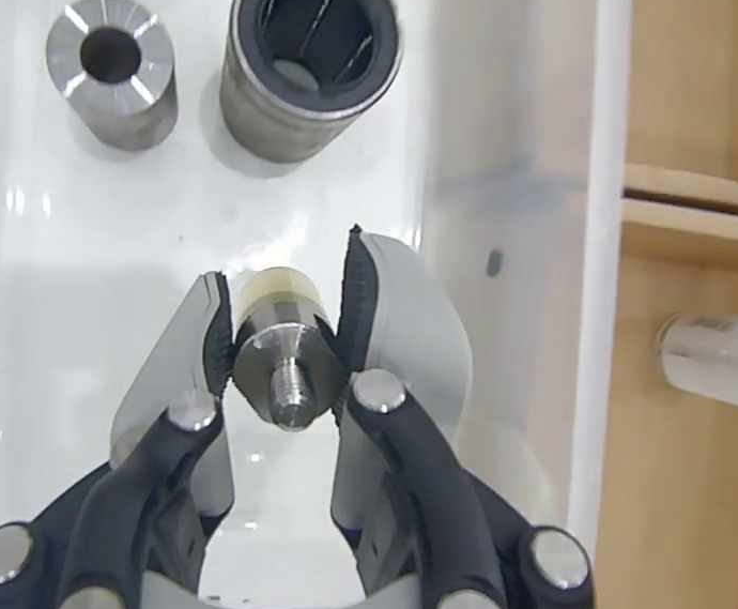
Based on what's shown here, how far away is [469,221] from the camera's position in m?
0.21

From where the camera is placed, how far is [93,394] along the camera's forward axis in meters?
0.20

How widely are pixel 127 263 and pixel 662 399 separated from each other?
0.27m

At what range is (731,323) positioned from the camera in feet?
0.81

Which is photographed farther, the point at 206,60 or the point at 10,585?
the point at 206,60

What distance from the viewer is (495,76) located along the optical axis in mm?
189

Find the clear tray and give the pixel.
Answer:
[601,54]

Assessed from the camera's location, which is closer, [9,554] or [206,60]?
[9,554]

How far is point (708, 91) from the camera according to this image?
274mm

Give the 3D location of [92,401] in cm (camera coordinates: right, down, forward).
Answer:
(-11.3, 4.0, 19.8)

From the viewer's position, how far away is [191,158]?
20.2 centimetres

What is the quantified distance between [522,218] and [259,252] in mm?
105

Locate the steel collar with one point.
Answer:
(110,71)

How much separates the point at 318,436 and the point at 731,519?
0.813 feet

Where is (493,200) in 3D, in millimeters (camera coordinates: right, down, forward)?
(44, -38, 189)

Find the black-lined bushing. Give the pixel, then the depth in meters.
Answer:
[311, 54], 0.185 meters

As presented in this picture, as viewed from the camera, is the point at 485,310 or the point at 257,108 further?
the point at 485,310

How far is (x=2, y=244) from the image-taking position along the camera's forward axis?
0.18 meters

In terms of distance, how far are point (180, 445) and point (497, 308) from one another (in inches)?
5.16

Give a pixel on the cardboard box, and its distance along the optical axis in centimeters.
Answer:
[717,535], 30.4 centimeters

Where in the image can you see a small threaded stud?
(277,364)

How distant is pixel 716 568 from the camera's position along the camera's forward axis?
1.005 feet
